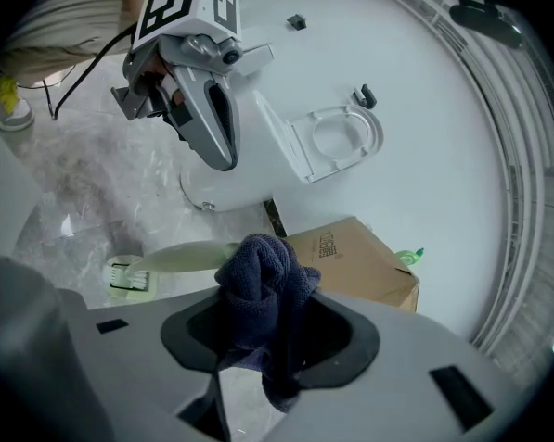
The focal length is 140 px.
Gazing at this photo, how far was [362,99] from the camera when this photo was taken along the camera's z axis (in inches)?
27.69

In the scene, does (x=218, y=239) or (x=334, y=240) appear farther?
(x=334, y=240)

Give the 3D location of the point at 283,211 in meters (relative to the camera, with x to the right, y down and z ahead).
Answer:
(0.053, -0.075, 1.136)

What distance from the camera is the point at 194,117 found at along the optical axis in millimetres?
87

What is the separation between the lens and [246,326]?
0.07 meters

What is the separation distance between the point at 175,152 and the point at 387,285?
878 millimetres

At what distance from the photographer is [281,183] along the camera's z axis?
17.70 inches

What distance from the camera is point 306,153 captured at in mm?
698

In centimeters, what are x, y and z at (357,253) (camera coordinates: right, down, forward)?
(29.7, 12.0, 47.3)

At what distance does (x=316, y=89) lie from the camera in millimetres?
820

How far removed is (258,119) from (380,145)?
0.77m

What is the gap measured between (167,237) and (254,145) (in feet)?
1.31

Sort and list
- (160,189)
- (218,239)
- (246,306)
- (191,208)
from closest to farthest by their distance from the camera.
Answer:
(246,306) < (160,189) < (191,208) < (218,239)

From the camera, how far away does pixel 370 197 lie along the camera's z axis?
2.980 ft

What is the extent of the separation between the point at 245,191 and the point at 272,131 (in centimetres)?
22.8

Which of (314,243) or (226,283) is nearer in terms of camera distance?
(226,283)

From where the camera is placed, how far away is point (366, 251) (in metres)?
0.46

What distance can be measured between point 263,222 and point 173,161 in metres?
0.73

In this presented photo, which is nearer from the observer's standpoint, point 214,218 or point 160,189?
point 160,189

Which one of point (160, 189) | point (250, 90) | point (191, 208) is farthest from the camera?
point (250, 90)

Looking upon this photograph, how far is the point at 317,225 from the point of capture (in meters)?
1.08

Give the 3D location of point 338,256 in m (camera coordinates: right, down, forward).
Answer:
(0.240, 0.139, 0.520)

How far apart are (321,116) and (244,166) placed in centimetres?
58.6
